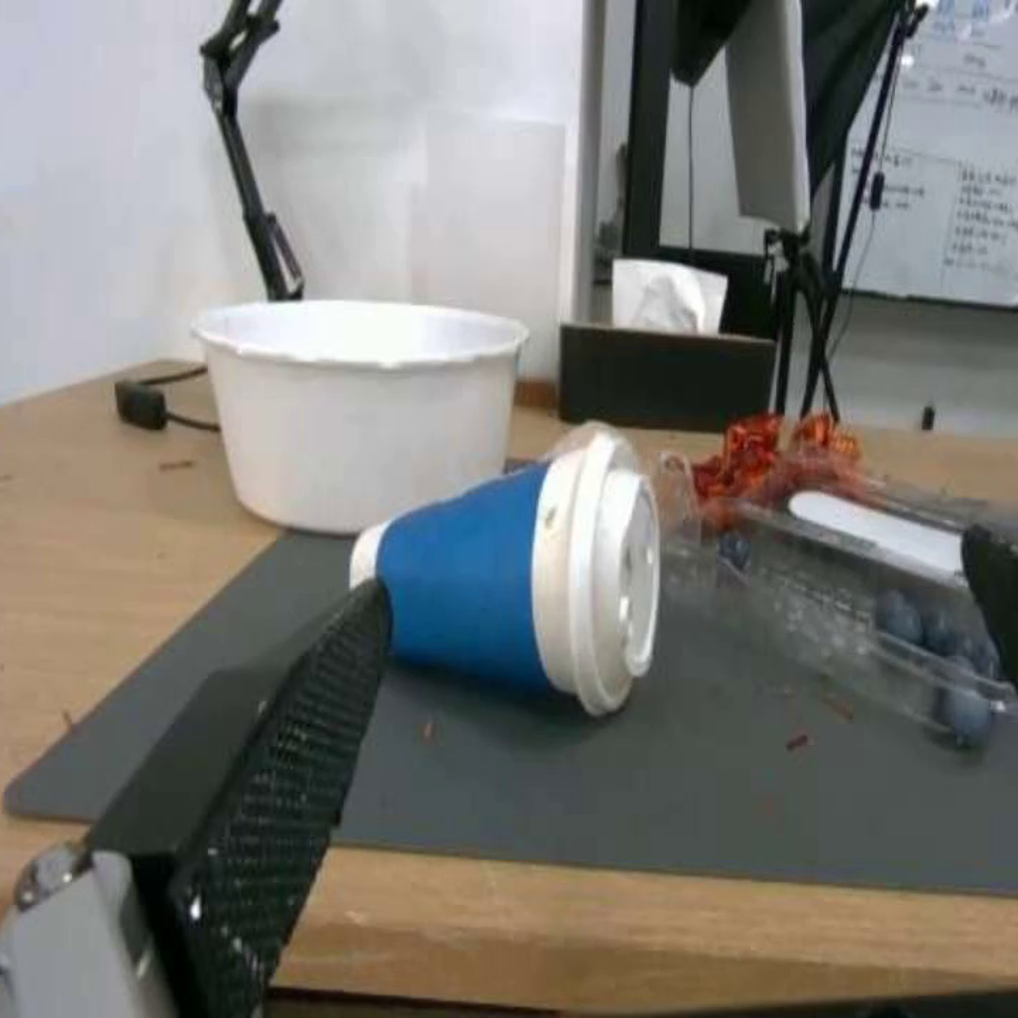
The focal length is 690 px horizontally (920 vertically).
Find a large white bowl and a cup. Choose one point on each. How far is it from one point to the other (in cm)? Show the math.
Large white bowl: pixel (362, 412), depth ~ 40.2 cm
Cup: pixel (518, 581), depth ~ 25.8 cm
Difference across the image ~ 12.9 cm
Depth difference = 40.2 - 25.8 = 14.4 cm
Total distance = sqrt(difference across the image**2 + depth difference**2) = sqrt(12.9**2 + 14.4**2) = 19.3 cm
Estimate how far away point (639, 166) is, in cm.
90.9
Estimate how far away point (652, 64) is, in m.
0.873
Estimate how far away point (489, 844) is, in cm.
23.1
